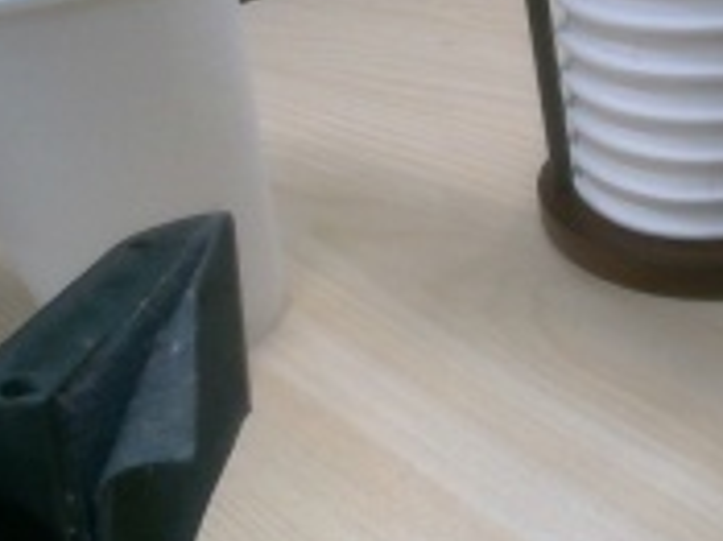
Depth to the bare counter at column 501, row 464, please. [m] 0.198m
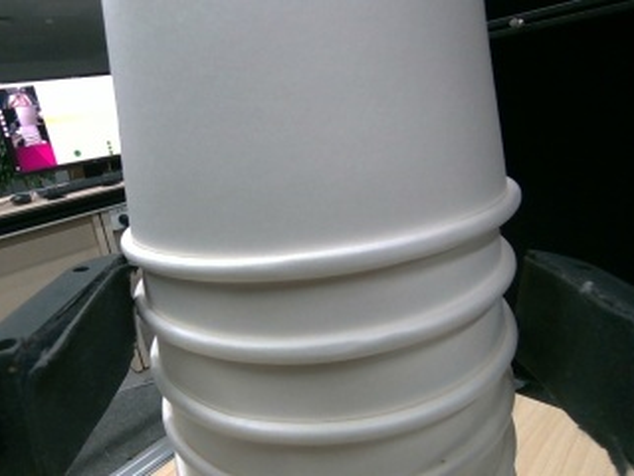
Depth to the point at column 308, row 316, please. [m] 0.062m
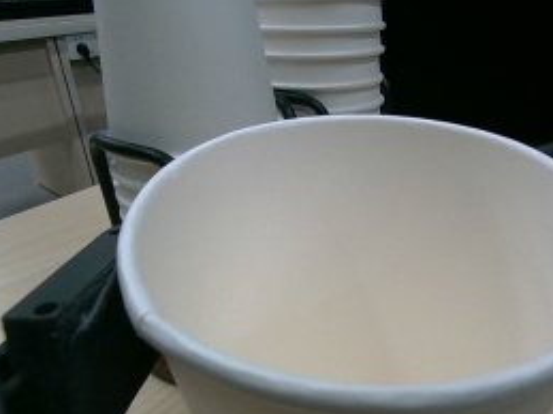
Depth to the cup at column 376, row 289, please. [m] 0.113m
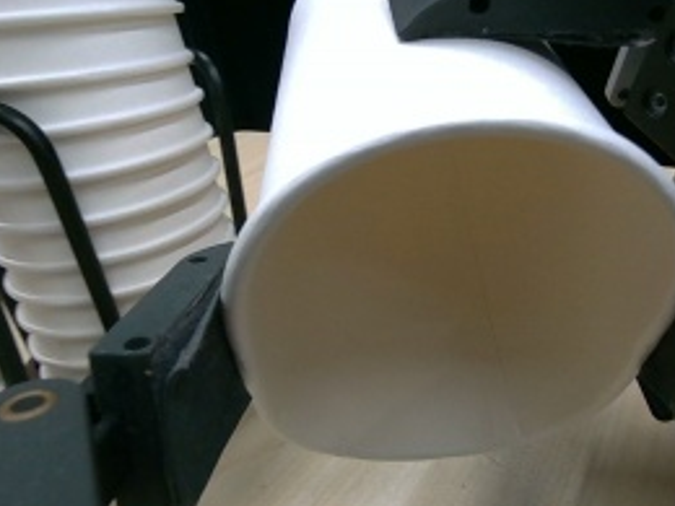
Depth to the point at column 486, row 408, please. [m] 0.092m
